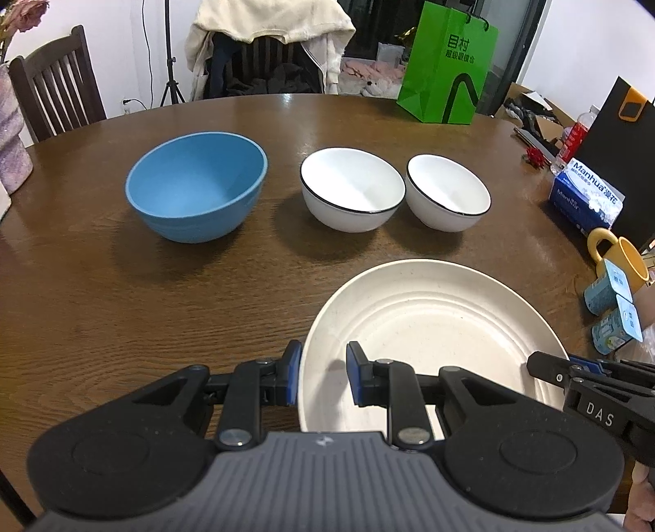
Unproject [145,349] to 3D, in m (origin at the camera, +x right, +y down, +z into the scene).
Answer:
(-0.162, 0.069, 0.237)

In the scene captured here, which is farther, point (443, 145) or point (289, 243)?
point (443, 145)

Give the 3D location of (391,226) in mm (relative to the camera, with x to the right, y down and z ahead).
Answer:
(82, -57, 369)

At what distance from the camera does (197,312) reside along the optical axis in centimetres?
26.7

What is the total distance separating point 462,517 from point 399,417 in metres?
0.034

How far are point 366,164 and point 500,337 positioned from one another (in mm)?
254

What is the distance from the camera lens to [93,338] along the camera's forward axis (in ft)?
0.758

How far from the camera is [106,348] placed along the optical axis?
0.750ft

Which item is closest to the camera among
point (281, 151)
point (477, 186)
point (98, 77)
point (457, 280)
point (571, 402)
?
point (571, 402)

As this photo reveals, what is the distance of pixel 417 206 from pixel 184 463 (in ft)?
1.126

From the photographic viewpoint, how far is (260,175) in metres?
0.294

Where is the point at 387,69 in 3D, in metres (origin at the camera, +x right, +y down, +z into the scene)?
(0.715, -2.337, 2.912)

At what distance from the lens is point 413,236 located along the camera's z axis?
0.366 m

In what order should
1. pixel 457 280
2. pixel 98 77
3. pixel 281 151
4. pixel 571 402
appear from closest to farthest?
1. pixel 571 402
2. pixel 457 280
3. pixel 281 151
4. pixel 98 77

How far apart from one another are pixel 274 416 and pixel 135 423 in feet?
0.604

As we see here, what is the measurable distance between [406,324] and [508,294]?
0.086 m

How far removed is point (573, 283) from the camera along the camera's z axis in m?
0.368

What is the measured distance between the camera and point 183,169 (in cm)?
32.8

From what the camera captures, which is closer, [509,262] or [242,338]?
[242,338]

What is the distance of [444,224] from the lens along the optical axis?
33.5 centimetres

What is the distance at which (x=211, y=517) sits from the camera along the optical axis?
0.117 feet

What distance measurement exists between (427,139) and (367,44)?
11.606 feet

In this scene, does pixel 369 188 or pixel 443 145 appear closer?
pixel 369 188
